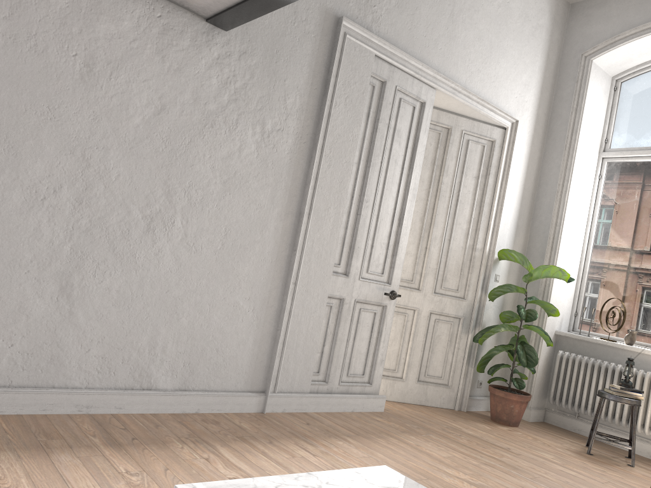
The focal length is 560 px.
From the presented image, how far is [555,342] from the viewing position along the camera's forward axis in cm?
582

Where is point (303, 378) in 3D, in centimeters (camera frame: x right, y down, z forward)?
(-17, 98, 425)

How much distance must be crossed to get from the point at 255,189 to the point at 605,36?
4.21 meters

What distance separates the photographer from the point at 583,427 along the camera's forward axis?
5.46 meters

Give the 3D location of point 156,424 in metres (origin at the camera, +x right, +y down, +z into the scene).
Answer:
(-0.99, 1.02, 3.29)

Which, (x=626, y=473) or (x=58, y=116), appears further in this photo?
(x=626, y=473)

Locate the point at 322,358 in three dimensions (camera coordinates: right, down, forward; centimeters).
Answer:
(-3, 85, 438)

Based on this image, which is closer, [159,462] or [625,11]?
[159,462]

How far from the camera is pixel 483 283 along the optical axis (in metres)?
5.55

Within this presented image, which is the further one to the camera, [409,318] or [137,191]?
[409,318]

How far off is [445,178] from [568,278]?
1.44 m

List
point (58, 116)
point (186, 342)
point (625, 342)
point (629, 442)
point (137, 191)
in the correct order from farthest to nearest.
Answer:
point (625, 342) → point (629, 442) → point (186, 342) → point (137, 191) → point (58, 116)

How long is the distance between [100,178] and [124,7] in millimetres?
982

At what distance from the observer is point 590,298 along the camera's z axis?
5.89 meters

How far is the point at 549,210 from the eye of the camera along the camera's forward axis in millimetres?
5861

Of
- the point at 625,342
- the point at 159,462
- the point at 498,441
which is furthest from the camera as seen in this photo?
the point at 625,342

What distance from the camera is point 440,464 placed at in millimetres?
3601

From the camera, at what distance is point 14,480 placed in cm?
226

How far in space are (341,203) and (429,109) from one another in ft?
4.24

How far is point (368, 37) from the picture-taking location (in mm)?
4328

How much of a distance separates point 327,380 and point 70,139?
2.54m

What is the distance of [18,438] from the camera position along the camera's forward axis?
2685mm

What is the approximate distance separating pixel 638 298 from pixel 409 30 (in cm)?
343
